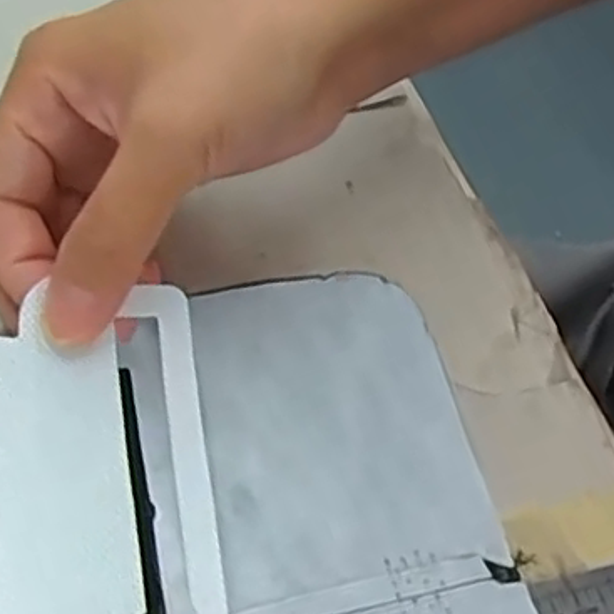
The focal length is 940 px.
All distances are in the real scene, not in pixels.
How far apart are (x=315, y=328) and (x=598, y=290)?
229mm

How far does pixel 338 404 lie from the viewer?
26.9cm

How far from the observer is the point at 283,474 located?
257 mm

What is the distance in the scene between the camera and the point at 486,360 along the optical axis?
0.914 ft

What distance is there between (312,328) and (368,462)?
43mm

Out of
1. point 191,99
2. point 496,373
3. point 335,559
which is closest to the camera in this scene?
point 191,99

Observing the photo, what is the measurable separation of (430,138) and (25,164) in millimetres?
145

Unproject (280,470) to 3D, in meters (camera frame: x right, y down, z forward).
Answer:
(-0.007, 0.044, 0.257)

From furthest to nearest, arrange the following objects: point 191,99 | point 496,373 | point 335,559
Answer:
point 496,373, point 335,559, point 191,99

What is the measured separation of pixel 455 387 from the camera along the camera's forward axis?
0.274m

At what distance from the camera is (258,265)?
0.293 m

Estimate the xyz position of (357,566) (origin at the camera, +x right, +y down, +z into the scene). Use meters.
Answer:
(0.013, 0.066, 0.246)

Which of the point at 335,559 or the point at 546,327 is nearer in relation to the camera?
the point at 335,559

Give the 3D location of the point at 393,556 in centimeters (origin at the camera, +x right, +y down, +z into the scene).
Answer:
(2.2, 6.3, 24.8)

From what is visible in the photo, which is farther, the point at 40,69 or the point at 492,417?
the point at 492,417

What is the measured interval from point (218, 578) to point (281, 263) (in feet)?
0.325

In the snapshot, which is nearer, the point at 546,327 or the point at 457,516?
the point at 457,516

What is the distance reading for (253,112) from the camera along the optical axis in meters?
0.225

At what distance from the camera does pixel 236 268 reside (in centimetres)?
29.1

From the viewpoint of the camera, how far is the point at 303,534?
0.817 feet

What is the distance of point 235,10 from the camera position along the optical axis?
0.746 feet

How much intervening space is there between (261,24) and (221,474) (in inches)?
4.64

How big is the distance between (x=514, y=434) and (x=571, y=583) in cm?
4.1
